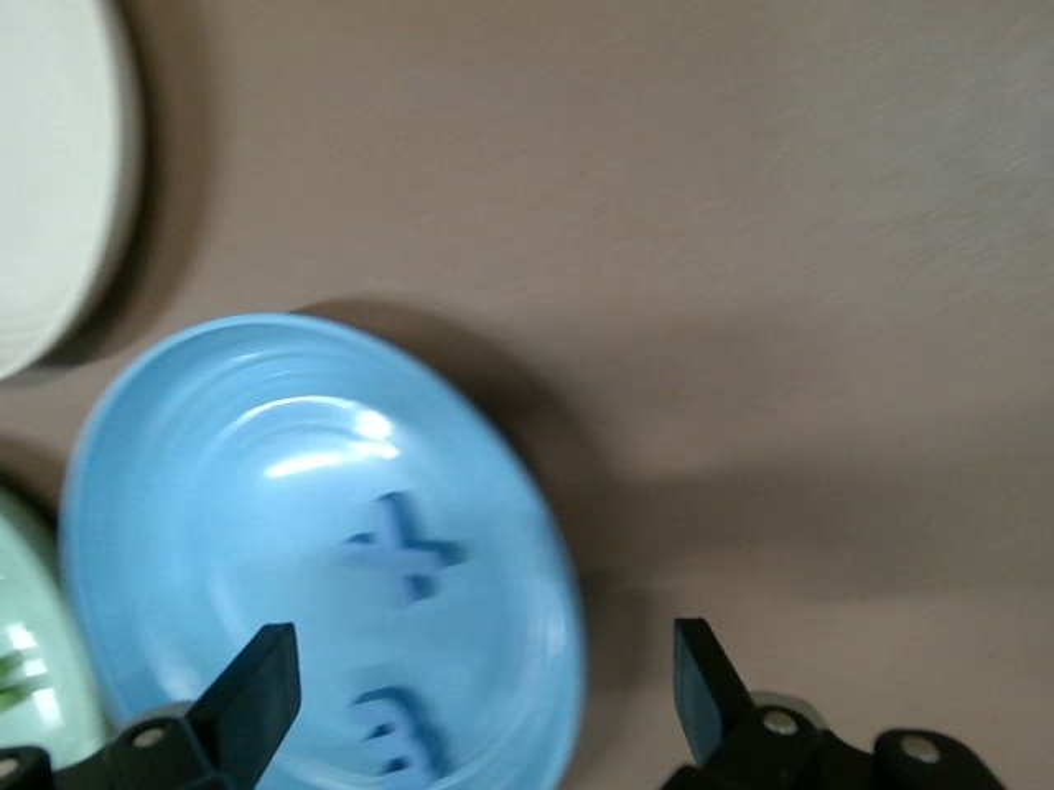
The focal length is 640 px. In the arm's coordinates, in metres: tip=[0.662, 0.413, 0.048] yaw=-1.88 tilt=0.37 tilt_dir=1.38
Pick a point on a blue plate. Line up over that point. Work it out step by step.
Blue plate: at (275, 469)
Going straight down, the gripper lands at: (533, 576)
Offset right in the picture: about -0.092 m
Offset up in the picture: about 0.026 m
Picture right, in the arm's axes = (cos(yaw), sin(yaw)) = (cos(-1.88), sin(-1.88)) = (-0.304, -0.953)
Picture up, in the arm's axes = (-sin(yaw), cos(yaw)) = (0.953, -0.304)
Move = offset right * picture right + offset up * picture up = -0.092 * (-0.304, -0.953) + 0.026 * (0.953, -0.304) = (0.053, 0.080) m
New position = tip + move = (0.662, 0.413) + (0.053, 0.080) = (0.715, 0.493) m
Distance to move = sqrt(0.053^2 + 0.080^2) = 0.096 m
Lined up before the move (within 0.02 m)? 0.096 >= 0.02, so no
